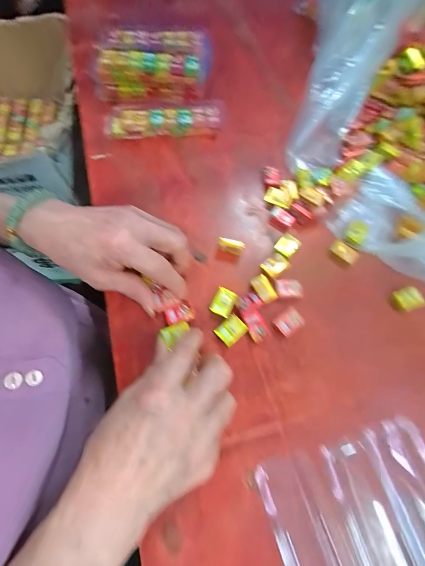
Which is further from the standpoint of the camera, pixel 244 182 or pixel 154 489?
pixel 244 182

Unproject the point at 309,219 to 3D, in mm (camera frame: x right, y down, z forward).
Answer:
(105, -68, 291)

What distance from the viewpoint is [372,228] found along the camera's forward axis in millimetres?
294

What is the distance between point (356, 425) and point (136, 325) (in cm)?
21.4

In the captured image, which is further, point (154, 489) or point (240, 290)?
point (240, 290)

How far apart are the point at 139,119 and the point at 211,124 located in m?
0.089

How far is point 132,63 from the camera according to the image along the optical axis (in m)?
0.323

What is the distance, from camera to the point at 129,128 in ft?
1.101

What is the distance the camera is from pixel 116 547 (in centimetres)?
15.9

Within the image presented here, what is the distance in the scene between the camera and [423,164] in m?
0.331

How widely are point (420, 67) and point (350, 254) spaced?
265 millimetres

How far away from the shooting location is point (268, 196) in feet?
1.007

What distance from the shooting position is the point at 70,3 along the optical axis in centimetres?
44.4

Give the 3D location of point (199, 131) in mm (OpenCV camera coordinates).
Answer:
(-16, -191, 339)

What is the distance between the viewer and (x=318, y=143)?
13.32 inches

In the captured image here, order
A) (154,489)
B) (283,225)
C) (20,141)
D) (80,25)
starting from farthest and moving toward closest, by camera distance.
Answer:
1. (20,141)
2. (80,25)
3. (283,225)
4. (154,489)

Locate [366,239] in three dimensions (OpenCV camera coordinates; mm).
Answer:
(166, -47, 292)

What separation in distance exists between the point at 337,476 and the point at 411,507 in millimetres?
59

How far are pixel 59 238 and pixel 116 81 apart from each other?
0.830ft

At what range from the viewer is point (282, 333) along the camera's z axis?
25.0 cm

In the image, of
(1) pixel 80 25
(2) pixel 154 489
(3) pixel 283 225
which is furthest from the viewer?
(1) pixel 80 25

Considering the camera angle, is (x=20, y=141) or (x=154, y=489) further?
(x=20, y=141)

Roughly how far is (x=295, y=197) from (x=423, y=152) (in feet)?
0.622
